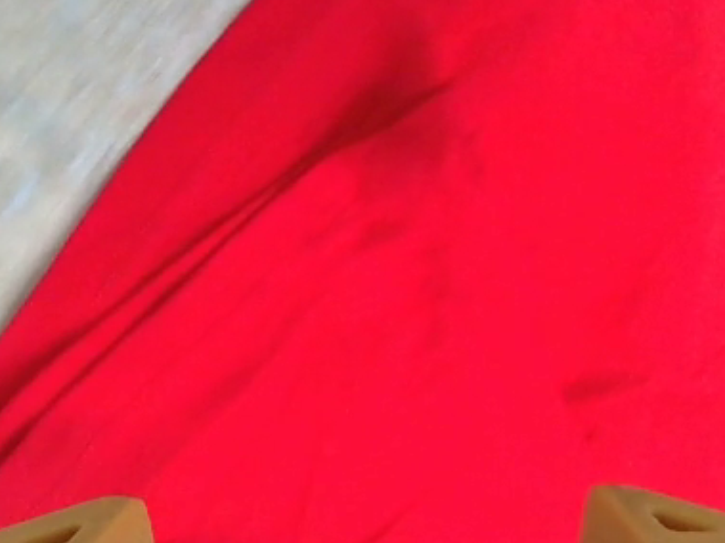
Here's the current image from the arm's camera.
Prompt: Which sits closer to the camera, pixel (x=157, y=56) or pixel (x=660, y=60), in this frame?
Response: Pixel (x=157, y=56)

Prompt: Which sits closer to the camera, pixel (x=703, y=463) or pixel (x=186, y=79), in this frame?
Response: Pixel (x=186, y=79)

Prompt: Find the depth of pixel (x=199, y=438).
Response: 19.3 cm

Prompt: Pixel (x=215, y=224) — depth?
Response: 18.2 cm

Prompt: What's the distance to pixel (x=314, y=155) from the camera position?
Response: 19.0 cm

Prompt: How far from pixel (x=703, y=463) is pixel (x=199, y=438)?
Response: 20.6 cm

